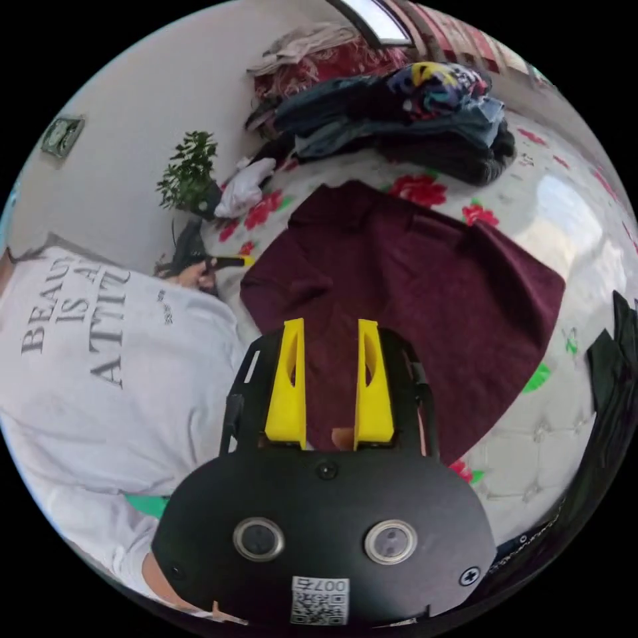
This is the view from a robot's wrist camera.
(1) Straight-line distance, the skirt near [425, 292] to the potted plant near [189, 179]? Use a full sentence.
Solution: The segment joining the skirt near [425, 292] and the potted plant near [189, 179] has a length of 1080 mm.
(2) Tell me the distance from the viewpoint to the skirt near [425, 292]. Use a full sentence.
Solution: The skirt near [425, 292] lies at roughly 300 mm from the camera.
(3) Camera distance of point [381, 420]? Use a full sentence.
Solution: Seen from the camera, point [381, 420] lies at a depth of 62 mm.
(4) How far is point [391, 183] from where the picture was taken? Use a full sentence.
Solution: The distance between the camera and point [391, 183] comes out to 427 mm.
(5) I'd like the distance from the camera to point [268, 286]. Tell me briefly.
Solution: Along the camera's viewing axis, point [268, 286] is 504 mm out.
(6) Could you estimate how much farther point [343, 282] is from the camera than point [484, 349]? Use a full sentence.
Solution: Compared with point [484, 349], point [343, 282] is farther from the lens by 169 mm.
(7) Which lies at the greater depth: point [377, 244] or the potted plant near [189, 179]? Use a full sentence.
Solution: Looking at point [377, 244] and the potted plant near [189, 179], the one further back is the potted plant near [189, 179].
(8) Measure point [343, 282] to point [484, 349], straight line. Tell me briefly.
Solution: As the crow flies, point [343, 282] to point [484, 349] is 297 mm.
